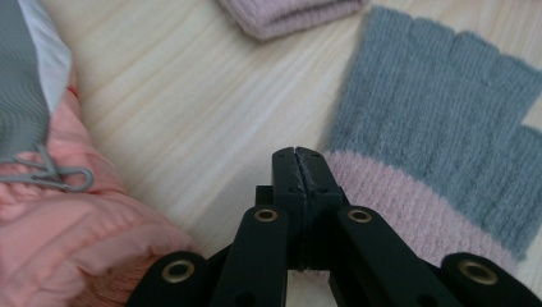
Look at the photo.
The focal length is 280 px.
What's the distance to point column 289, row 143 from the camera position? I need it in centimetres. roughly 13.3 cm
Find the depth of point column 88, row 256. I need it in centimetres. roughly 7.2 cm
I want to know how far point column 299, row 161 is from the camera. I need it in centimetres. roughly 9.4 cm
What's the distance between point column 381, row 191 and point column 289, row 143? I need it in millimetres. roughly 47 mm
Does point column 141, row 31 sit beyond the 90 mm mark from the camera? yes
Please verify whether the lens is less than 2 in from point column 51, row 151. no
